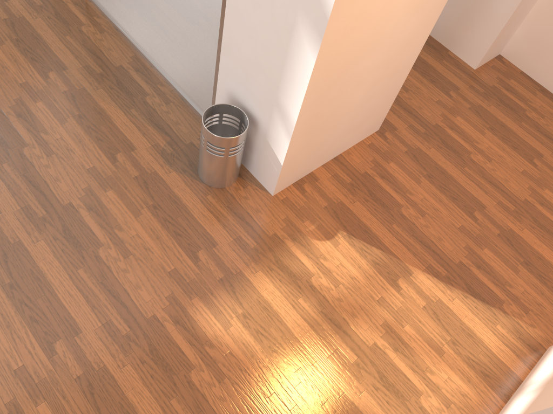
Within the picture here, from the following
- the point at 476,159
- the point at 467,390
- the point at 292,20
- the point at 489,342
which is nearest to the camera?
the point at 292,20

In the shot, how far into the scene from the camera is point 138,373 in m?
2.19

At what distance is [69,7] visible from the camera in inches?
136

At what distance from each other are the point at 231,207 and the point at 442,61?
232cm

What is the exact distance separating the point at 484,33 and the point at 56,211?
3.34 meters

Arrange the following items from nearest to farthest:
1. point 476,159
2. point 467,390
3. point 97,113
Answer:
point 467,390, point 97,113, point 476,159

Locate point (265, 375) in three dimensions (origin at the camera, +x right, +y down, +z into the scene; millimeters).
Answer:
(-50, 808, 2287)

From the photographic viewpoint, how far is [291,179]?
2892 millimetres

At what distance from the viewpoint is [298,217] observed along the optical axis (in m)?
2.82

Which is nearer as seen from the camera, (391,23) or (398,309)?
(391,23)

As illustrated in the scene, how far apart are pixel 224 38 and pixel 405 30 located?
924 millimetres

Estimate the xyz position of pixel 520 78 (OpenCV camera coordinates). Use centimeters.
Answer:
(204, -108, 401)

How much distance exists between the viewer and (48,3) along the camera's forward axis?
11.3 ft

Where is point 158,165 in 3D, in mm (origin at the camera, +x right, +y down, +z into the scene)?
(-700, -248, 2841)

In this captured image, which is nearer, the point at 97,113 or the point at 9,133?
the point at 9,133

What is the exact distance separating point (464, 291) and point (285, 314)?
1071 millimetres

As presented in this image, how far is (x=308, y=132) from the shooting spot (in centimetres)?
253

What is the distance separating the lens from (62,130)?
2.85 meters

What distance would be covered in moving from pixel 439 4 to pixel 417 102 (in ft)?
3.79

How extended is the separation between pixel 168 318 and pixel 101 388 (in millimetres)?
422

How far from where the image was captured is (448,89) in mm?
3743

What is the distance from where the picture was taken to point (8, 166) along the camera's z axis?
2648 mm

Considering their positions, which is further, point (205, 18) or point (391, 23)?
point (205, 18)
